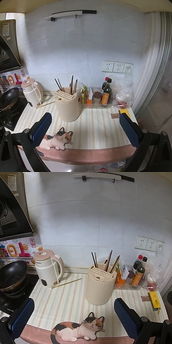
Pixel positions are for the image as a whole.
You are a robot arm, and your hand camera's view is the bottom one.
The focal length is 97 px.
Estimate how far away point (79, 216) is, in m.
0.51
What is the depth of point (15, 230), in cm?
51.2
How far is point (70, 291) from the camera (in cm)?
63.9
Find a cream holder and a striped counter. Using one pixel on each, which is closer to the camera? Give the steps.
Cream holder: pixel (100, 284), depth ≈ 42.9 cm
Striped counter: pixel (57, 305), depth ≈ 55.7 cm
Compare the depths: 42.9 < 55.7
Answer: cream holder
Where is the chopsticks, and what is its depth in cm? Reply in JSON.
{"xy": [108, 262], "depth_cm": 49.8}
